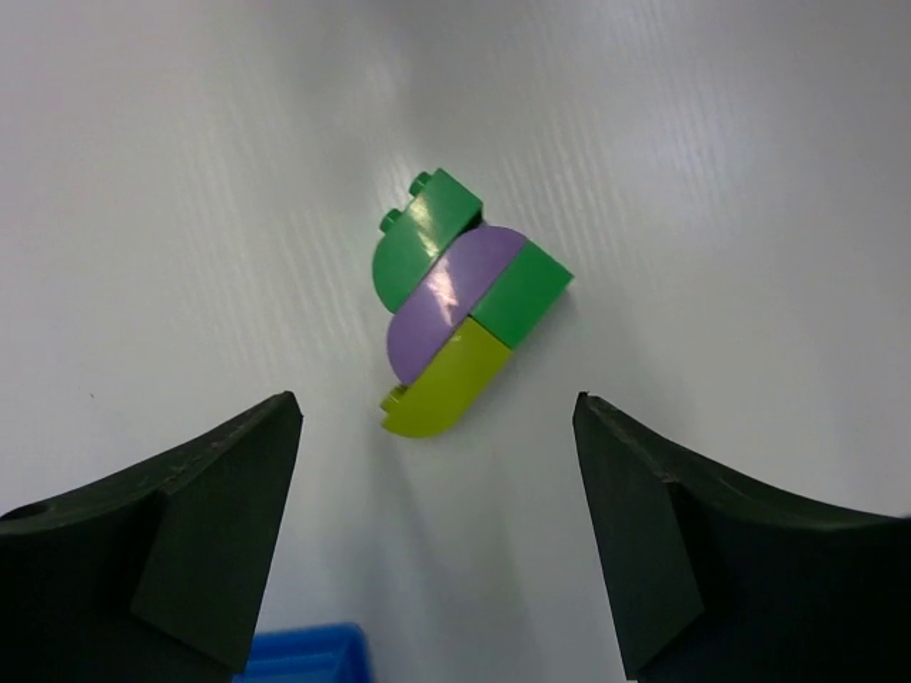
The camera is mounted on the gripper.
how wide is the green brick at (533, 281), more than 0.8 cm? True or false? true
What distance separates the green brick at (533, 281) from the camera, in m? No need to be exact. around 0.18 m
